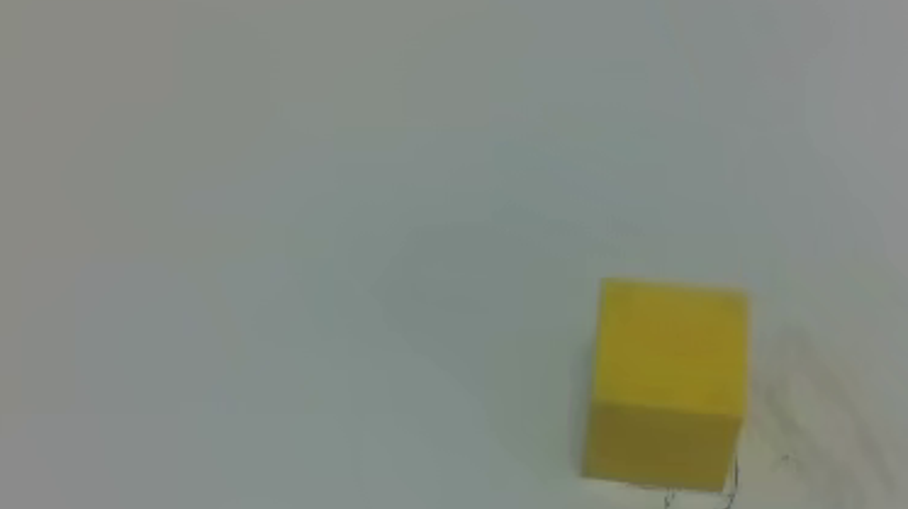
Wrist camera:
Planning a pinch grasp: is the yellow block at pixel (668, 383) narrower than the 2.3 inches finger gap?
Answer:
Yes
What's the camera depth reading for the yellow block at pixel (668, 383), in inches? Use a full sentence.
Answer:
The yellow block at pixel (668, 383) lies at roughly 14.7 inches from the camera.
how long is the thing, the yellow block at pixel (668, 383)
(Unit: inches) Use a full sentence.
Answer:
The longest measurement of the yellow block at pixel (668, 383) is around 2.2 inches.
